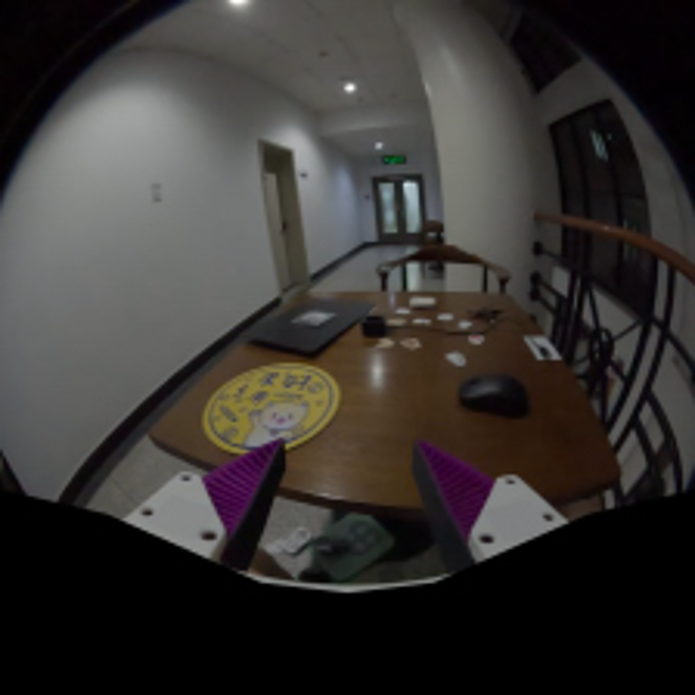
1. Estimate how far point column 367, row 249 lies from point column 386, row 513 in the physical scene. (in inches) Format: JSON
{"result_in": 277.8}
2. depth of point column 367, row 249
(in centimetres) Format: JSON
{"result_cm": 674.9}
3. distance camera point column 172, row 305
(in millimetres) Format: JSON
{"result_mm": 1720}
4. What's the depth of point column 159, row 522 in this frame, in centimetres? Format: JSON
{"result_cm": 5.7}
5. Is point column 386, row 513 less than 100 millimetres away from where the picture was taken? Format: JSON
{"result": false}
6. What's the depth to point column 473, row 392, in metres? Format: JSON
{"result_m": 0.343}
